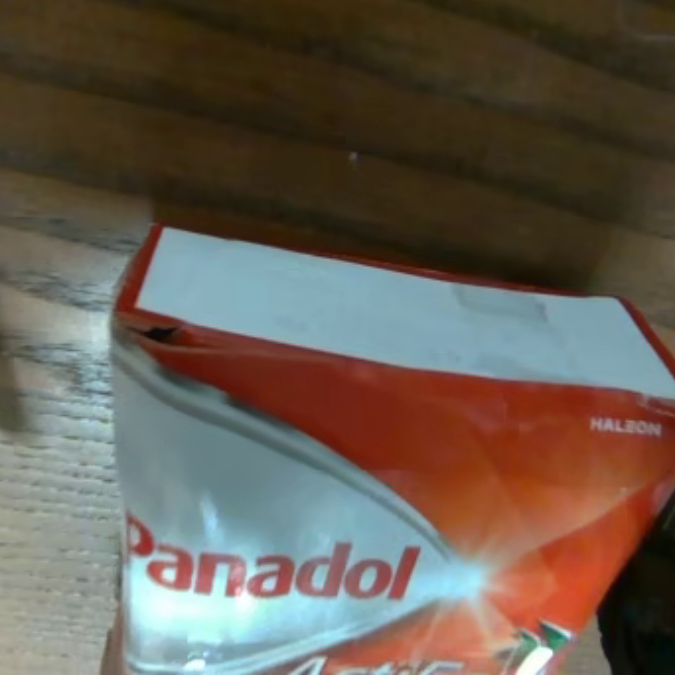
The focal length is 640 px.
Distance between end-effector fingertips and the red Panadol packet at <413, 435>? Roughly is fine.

4 centimetres

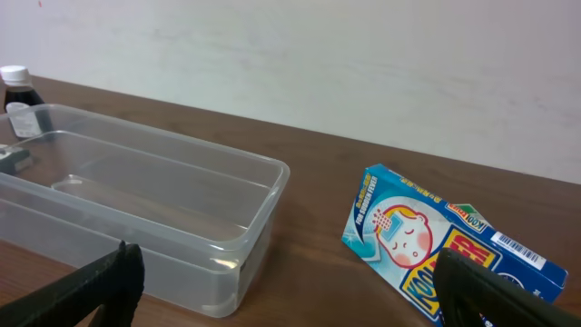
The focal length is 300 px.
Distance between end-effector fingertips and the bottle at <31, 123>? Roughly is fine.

38 centimetres

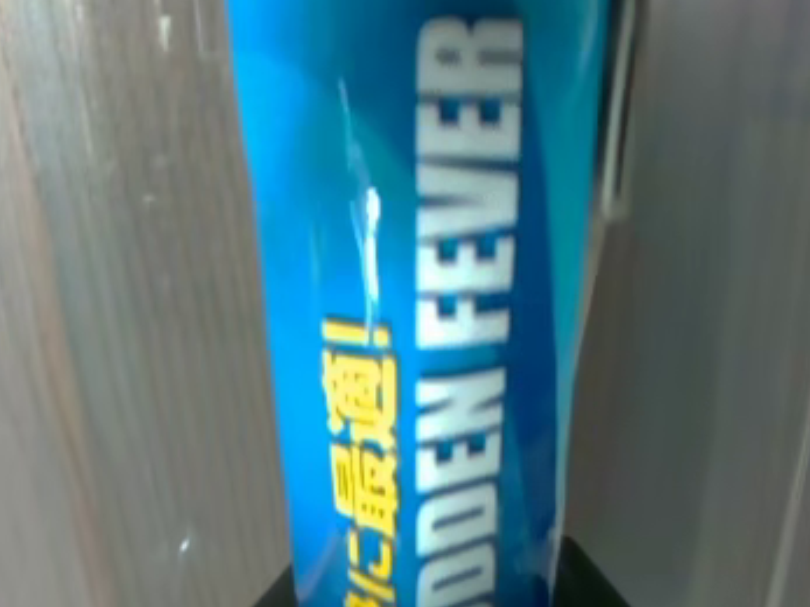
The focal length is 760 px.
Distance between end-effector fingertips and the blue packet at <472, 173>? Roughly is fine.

6 centimetres

